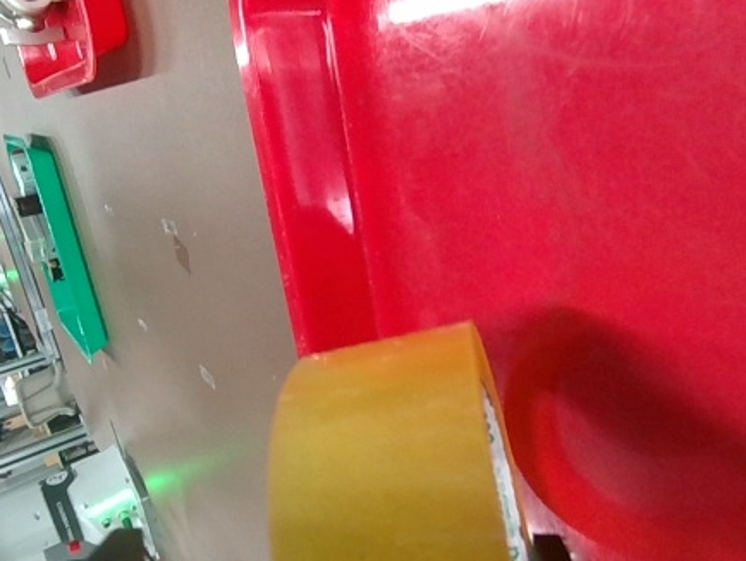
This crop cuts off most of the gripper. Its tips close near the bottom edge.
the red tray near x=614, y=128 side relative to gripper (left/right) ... right
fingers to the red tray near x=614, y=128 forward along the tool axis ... 0.9 centimeters
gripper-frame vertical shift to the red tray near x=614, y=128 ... 10.3 centimeters up
